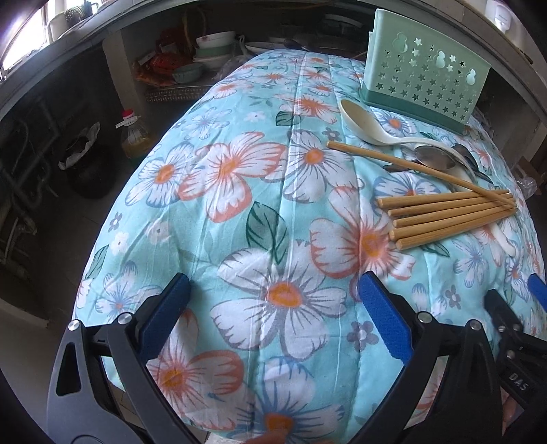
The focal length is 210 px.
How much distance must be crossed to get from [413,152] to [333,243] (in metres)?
0.152

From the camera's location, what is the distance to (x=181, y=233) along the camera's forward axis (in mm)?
112

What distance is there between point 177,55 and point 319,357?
1.019m

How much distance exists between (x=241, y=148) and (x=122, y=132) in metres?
0.730

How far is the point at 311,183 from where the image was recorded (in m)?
0.134

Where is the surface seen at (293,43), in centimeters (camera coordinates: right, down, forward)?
(4.7, -44.2, 39.7)

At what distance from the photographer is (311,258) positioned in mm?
105

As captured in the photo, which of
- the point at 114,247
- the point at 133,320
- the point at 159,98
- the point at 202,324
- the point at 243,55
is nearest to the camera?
the point at 133,320

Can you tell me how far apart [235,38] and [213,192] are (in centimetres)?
77.2

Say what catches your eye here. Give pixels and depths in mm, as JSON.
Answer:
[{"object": "chopsticks", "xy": [444, 219], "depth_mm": 120}]

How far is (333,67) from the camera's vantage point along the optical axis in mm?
305

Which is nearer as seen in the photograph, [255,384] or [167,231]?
[255,384]

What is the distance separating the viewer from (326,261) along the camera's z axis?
104 mm

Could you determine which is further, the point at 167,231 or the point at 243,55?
the point at 243,55

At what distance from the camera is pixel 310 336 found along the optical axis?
0.271 feet

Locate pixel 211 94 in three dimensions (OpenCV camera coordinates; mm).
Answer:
(-79, -153, 221)

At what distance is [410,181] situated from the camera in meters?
0.143

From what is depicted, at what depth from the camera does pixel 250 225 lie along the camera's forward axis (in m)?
0.116
